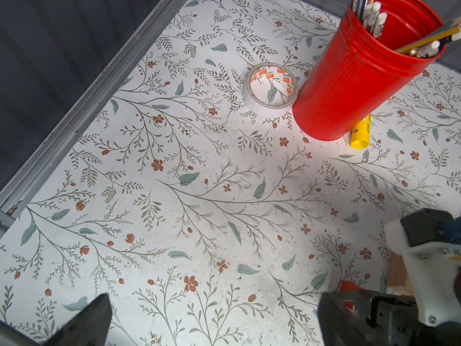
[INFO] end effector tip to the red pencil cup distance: 29 cm
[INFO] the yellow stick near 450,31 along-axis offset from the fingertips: 19 cm
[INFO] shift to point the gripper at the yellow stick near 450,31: 24 cm to the right / 12 cm up
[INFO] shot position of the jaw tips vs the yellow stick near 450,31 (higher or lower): lower
